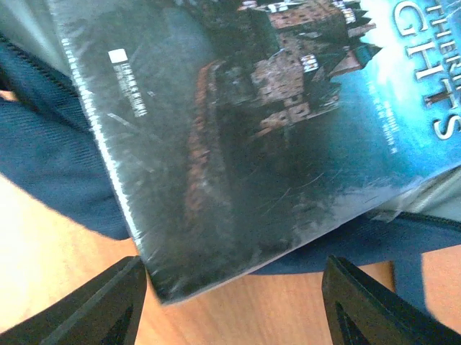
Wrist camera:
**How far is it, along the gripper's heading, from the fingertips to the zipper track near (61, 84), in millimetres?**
About 28 mm along the axis.

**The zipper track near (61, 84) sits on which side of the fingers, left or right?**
Left, I think.

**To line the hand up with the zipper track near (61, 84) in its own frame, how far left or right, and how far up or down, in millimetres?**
Move 60 mm left and 57 mm up.

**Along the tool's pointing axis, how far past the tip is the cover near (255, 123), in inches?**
1 in ahead.

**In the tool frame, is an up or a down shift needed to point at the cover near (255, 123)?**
You'd move up.

